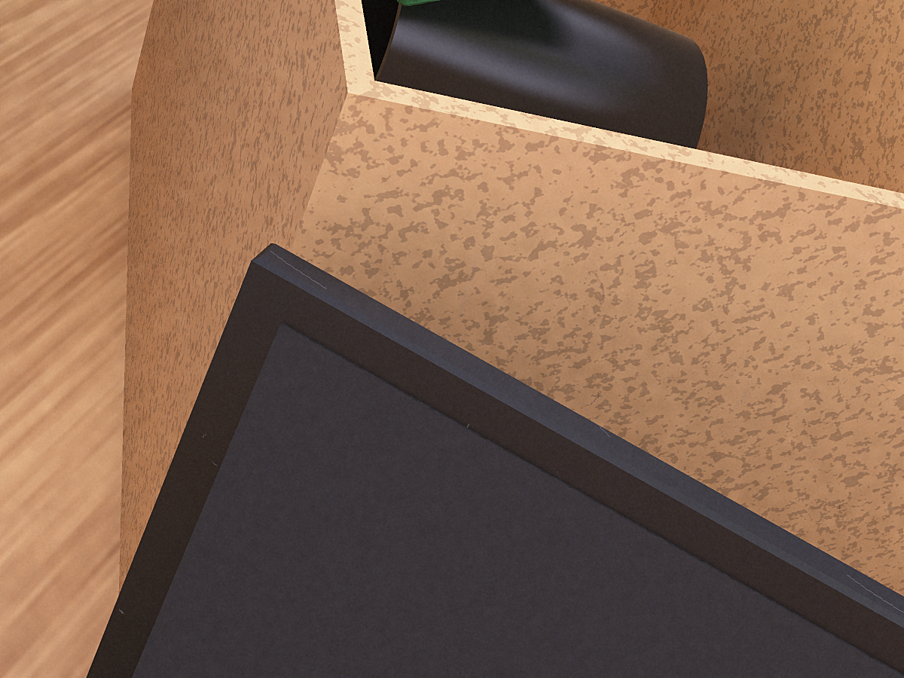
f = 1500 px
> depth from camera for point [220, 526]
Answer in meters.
The camera is separated from point [220, 526] by 0.282 m.
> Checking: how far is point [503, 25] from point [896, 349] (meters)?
The Euclidean distance from point [503, 25] to point [896, 349] measures 0.183 m.
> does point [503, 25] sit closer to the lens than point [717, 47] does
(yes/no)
yes
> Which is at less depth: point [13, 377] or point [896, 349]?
In the comparison between point [13, 377] and point [896, 349], the closer to the camera is point [896, 349].
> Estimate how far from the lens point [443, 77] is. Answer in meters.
From where the picture was taken, point [443, 77] is about 0.460 m away.
